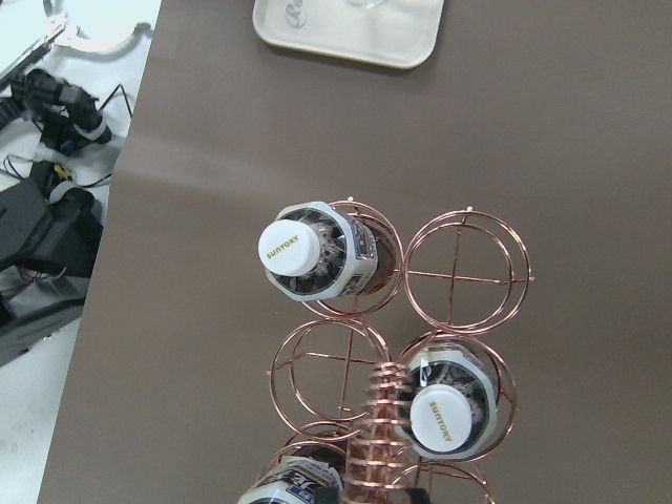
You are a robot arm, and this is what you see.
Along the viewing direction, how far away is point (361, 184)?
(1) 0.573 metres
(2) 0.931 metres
1
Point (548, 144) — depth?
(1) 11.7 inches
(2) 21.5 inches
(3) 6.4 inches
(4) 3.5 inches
2
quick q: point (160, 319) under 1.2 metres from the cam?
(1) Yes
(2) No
1
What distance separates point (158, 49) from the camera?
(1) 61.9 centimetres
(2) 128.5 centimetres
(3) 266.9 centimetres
1
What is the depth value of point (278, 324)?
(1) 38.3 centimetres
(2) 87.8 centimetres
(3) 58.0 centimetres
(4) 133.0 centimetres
3
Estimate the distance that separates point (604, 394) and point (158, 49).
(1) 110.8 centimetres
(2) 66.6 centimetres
2
